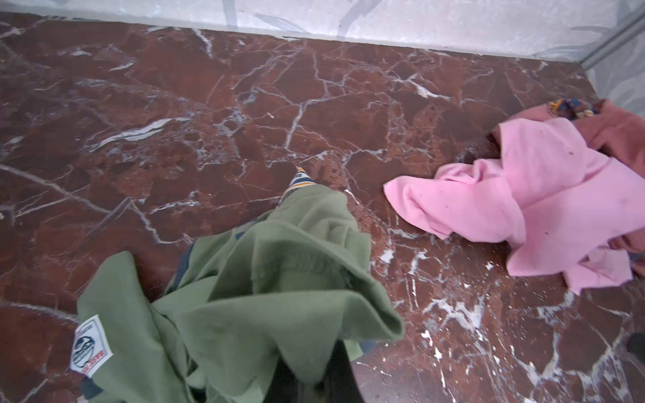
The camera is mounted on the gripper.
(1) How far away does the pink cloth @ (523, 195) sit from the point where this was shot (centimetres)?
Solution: 32.4 centimetres
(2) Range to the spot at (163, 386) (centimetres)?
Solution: 19.0 centimetres
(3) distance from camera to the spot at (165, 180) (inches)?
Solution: 11.4 inches
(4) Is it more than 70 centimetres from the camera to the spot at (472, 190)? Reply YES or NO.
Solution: NO
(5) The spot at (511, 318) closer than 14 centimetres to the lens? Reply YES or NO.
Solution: NO
